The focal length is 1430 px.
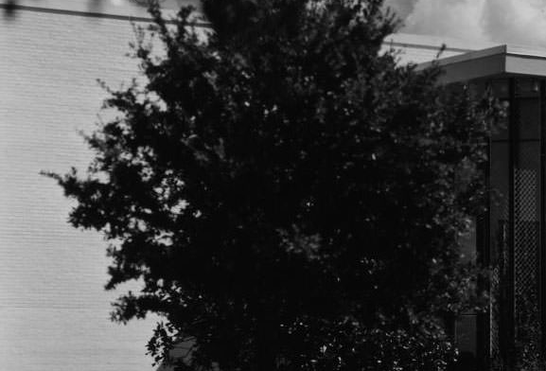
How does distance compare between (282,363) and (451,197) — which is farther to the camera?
(282,363)

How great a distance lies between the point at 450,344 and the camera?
22936mm

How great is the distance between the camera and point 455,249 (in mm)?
12284

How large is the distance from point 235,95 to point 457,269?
95.4 inches

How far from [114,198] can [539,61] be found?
16127 mm

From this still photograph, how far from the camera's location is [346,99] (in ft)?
38.3

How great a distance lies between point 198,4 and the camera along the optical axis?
4373mm

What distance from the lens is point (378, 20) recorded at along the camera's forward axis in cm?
1227

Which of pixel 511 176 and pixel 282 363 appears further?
pixel 511 176

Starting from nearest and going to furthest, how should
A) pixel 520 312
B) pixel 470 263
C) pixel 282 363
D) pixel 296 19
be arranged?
pixel 296 19, pixel 470 263, pixel 282 363, pixel 520 312

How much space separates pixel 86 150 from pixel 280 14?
80.0ft

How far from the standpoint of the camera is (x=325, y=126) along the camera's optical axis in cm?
1178

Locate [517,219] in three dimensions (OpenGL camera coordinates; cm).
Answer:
(473, -65, -2771)

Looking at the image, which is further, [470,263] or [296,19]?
[470,263]

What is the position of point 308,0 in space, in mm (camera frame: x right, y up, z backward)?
(299, 1536, -11906)

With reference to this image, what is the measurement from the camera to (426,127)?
11996mm

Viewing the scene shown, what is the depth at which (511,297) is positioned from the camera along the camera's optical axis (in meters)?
26.7

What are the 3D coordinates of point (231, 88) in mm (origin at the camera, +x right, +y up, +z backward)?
(-348, 812, -12020)

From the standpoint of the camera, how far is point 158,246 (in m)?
12.1

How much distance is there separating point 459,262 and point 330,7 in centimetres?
245

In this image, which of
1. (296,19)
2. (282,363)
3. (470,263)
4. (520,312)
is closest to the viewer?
(296,19)

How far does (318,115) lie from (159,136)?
1.42 m

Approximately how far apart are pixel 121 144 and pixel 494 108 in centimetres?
329
